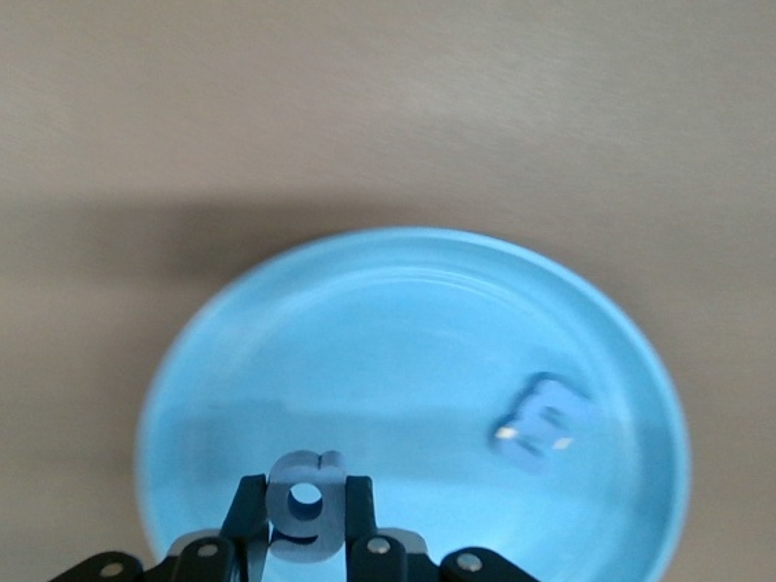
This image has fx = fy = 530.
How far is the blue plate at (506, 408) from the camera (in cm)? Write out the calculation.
True size: about 18.4 cm
Opposite edges: (160, 368), (687, 454)
Size in pixels = sqrt((687 - 160)^2 + (454 - 368)^2) = 534 px
Depth = focal length * true size / size in pixels = 530 * 18.4 / 534 = 18.3 cm
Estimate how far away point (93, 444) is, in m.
0.224
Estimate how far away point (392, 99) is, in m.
0.182
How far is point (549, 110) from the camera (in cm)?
18.0
